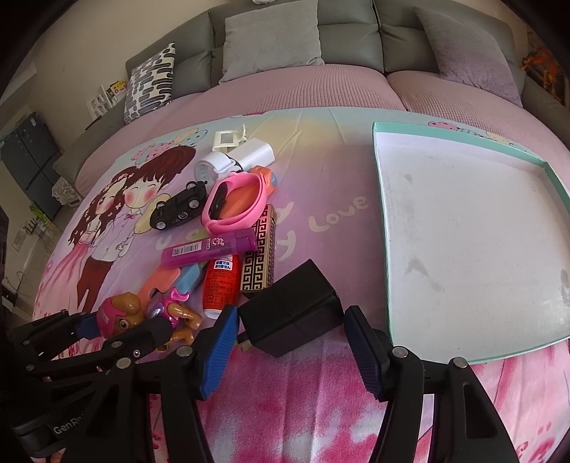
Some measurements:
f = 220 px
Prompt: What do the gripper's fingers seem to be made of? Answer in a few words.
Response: Black plastic

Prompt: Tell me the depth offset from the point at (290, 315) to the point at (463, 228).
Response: It's 1.5 inches deeper.

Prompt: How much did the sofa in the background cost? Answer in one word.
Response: Unknown

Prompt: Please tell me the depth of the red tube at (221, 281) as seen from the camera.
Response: The camera is 6.0 inches from the red tube at (221, 281).

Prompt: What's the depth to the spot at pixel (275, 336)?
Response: The depth is 4.1 inches.

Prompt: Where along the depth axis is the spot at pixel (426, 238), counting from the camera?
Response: Roughly 5.8 inches.

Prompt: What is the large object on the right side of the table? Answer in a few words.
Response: An empty white tray with a teal rim

